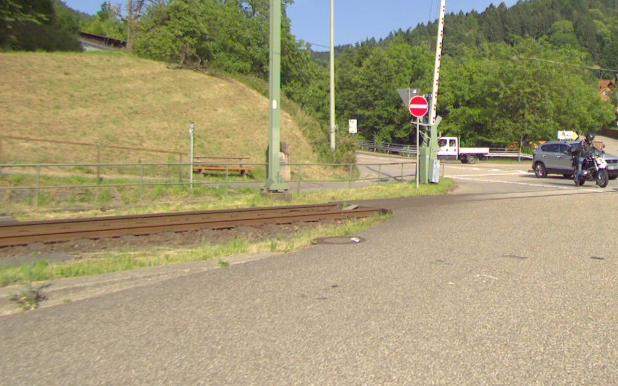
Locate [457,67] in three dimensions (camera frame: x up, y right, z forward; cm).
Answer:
(1271, 1563, 6194)

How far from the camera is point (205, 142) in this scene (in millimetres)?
23720

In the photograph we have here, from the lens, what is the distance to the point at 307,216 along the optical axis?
37.1 feet

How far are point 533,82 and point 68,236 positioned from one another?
51954 mm

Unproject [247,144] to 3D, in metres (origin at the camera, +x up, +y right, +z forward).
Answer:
(1.86, -2.37, 24.96)

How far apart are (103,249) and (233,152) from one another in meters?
14.7

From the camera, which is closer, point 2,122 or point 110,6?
point 2,122

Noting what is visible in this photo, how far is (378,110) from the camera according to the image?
247ft

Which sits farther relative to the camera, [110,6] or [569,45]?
[569,45]

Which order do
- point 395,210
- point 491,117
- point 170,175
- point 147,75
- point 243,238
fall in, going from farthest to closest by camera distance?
point 491,117
point 147,75
point 170,175
point 395,210
point 243,238

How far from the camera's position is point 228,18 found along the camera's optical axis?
4515cm

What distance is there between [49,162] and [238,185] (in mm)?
5167

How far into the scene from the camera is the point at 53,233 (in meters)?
9.28

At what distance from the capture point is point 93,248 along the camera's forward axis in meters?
8.88

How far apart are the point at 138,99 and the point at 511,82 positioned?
38162mm

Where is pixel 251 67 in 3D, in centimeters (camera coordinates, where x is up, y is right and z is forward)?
(928, -430, 4726)

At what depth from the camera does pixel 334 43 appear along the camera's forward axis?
87.5 ft

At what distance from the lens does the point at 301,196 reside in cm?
1578

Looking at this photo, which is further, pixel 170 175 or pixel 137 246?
pixel 170 175

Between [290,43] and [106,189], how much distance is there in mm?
33251

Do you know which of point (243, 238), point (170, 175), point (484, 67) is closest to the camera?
point (243, 238)

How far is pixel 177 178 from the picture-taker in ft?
55.7

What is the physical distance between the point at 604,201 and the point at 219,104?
2069 cm
